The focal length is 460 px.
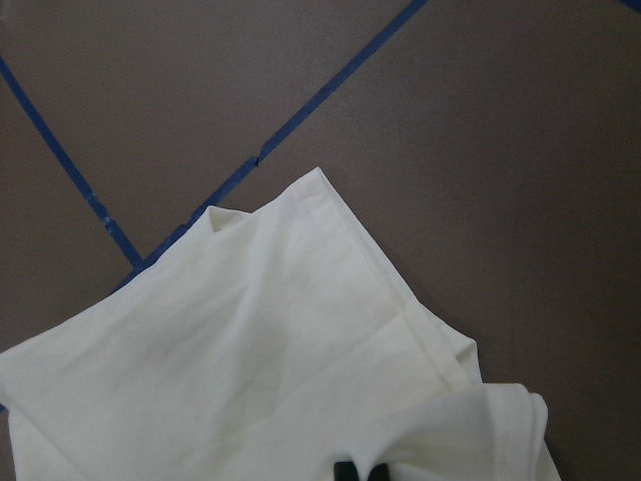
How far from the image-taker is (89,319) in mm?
361

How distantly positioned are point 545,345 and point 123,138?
37.7 centimetres

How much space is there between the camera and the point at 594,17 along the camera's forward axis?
326mm

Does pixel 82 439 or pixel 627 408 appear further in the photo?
pixel 82 439

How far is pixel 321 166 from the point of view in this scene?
0.351 metres

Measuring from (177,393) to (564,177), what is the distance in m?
0.296

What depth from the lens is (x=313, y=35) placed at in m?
0.391

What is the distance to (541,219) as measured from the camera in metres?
0.296

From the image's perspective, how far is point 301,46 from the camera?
0.392 m

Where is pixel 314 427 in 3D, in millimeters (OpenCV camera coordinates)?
(-4, 117, 289)

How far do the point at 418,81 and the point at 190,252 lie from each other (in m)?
0.216

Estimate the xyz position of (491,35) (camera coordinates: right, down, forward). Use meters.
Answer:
(0.126, -0.151, 0.344)

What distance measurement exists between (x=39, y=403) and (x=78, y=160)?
0.211m

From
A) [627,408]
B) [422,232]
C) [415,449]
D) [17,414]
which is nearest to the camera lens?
[415,449]

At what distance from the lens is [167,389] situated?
1.057ft

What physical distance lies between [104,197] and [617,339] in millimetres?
397

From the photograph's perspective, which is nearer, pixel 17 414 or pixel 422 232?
pixel 422 232

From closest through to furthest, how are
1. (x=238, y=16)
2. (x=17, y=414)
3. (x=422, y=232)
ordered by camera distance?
(x=422, y=232), (x=17, y=414), (x=238, y=16)

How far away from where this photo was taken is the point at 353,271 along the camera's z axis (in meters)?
0.317

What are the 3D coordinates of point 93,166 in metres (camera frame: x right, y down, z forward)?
(-0.207, -0.065, 0.419)

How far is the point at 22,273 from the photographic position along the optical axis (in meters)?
0.406

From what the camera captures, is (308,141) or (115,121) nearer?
(308,141)

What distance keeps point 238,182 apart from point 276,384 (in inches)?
6.26
